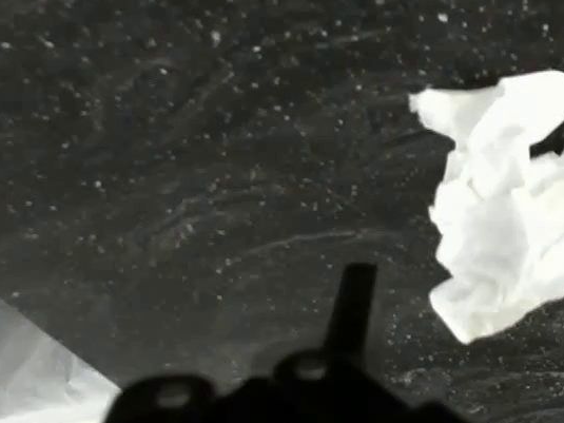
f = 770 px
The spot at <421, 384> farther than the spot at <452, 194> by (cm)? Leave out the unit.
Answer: 9.7
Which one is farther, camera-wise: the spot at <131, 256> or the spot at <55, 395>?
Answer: spot at <55, 395>
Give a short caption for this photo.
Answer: Crumpled white material on a dark speckled surface
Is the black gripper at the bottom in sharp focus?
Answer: No, it's blurry
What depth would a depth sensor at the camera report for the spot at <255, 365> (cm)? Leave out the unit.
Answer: 32.3
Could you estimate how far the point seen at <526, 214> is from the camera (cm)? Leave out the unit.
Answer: 24.3
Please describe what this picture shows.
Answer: A crumpled white piece of paper or tissue lies on a dark, speckled surface, with a black gripper at the bottom edge and a pale, flat, sheet-like item in the lower left corner.
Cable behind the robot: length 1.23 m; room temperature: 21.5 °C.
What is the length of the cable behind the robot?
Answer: 1.23 m
